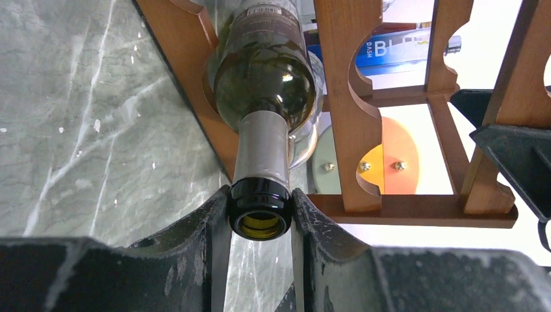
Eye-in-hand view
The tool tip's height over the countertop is 0.088m.
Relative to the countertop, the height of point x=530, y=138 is 0.244m.
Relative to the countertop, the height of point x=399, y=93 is 0.188m.
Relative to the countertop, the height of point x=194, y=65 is 0.023m.
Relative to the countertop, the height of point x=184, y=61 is 0.017m.
